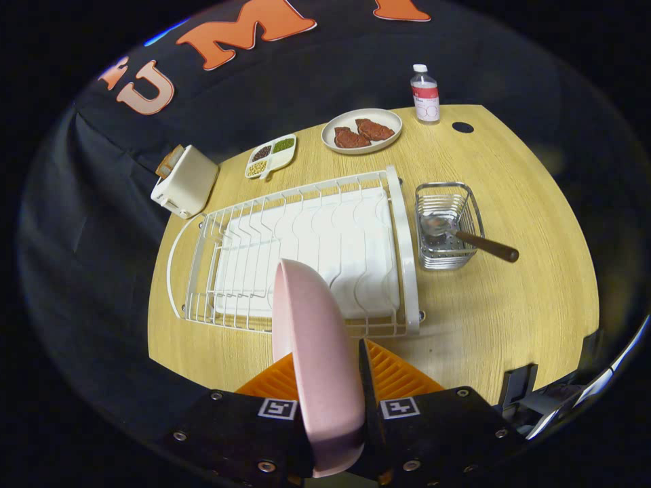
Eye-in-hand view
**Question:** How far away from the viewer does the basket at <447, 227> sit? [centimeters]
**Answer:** 27.2 cm from the camera.

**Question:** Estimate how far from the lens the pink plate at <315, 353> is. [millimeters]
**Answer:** 82 mm from the camera.

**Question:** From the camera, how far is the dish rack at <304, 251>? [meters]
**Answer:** 0.365 m or so.

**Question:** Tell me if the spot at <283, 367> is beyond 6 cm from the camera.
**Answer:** Yes

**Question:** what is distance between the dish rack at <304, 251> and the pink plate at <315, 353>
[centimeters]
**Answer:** Roughly 28.7 cm.

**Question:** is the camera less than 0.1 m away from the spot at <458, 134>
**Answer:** No

